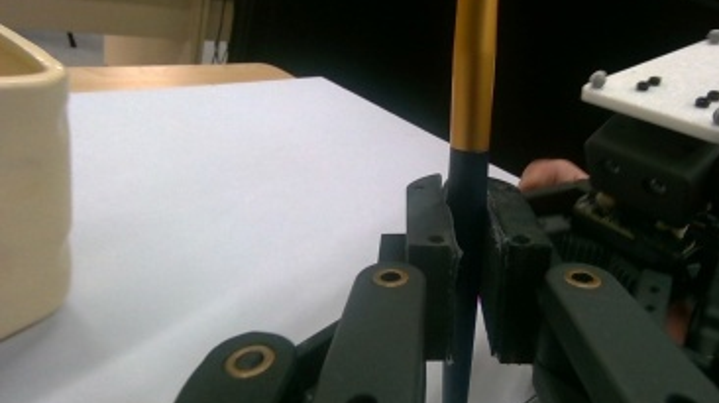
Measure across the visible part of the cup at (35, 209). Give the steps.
Actual size ~ 11.1 cm
Endpoints: (35, 46), (35, 321)
Size in the image = 321 - 46 = 275 px
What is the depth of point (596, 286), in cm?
7.3
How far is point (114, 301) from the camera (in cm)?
20.9
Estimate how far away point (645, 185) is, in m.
0.15
